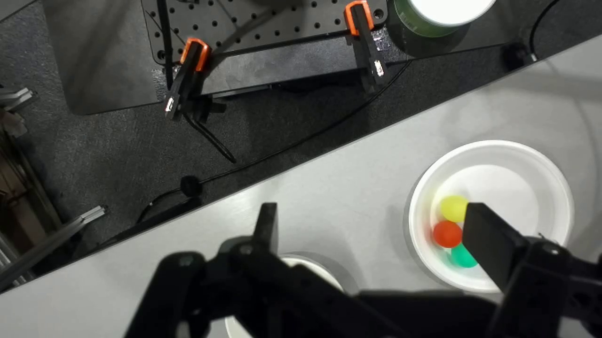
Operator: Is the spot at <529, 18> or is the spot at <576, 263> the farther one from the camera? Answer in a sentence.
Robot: Looking at the spot at <529, 18> and the spot at <576, 263>, the one further back is the spot at <529, 18>.
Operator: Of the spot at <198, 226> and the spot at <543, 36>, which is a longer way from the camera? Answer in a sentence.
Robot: Checking the spot at <198, 226> against the spot at <543, 36>, the farther from the camera turns out to be the spot at <543, 36>.
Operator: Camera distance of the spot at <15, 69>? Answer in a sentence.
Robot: The spot at <15, 69> appears at a camera distance of 133.7 cm.
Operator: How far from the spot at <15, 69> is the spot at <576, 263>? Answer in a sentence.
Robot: Taking depth into account, the spot at <576, 263> and the spot at <15, 69> are 176.5 cm apart.
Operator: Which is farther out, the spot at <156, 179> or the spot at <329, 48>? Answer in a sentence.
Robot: Seen from the camera, of the spot at <156, 179> and the spot at <329, 48> the further one is the spot at <156, 179>.
